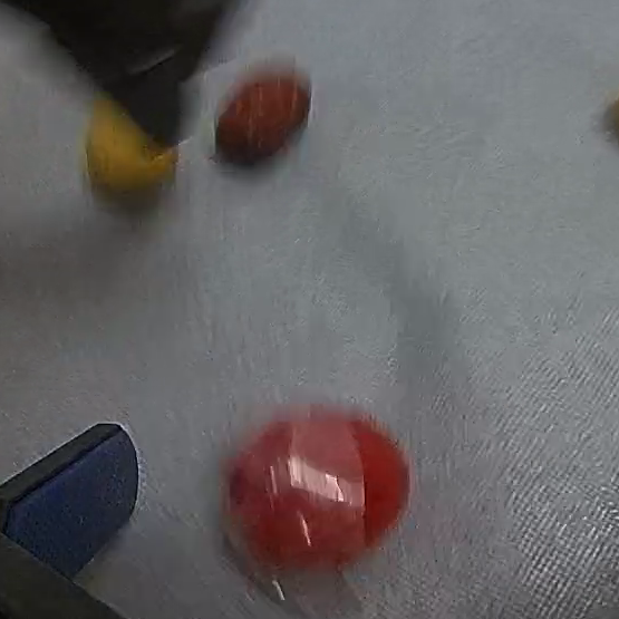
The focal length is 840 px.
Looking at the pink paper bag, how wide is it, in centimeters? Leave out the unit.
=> pink paper bag not found
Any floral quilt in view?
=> no
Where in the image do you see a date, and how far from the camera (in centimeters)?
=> 261,116, 22.2 centimetres
